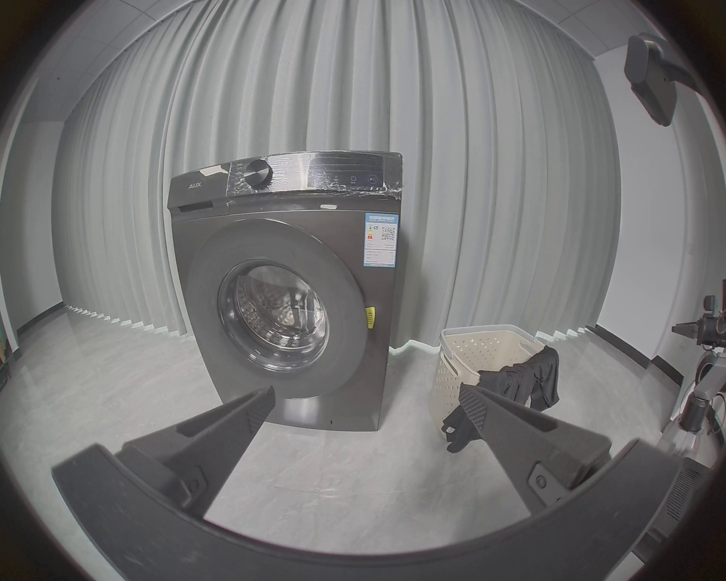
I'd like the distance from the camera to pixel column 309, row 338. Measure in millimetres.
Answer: In this image, the depth of pixel column 309, row 338 is roughly 508 millimetres.
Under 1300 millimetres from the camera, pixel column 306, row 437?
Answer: Yes
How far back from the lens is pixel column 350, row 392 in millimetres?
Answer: In this image, the depth of pixel column 350, row 392 is roughly 533 millimetres.
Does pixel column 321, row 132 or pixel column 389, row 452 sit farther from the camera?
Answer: In terms of distance to the camera, between pixel column 321, row 132 and pixel column 389, row 452 the larger belongs to pixel column 321, row 132.
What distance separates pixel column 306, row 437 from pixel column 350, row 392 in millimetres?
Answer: The Euclidean distance from pixel column 306, row 437 to pixel column 350, row 392 measures 281 millimetres.
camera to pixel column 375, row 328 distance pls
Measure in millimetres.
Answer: In this image, the depth of pixel column 375, row 328 is roughly 464 millimetres.
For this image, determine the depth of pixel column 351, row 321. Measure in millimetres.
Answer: The camera's distance to pixel column 351, row 321 comes out to 415 millimetres.
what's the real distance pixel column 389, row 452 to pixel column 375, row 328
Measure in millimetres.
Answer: The straight-line distance between pixel column 389, row 452 and pixel column 375, row 328 is 466 millimetres.
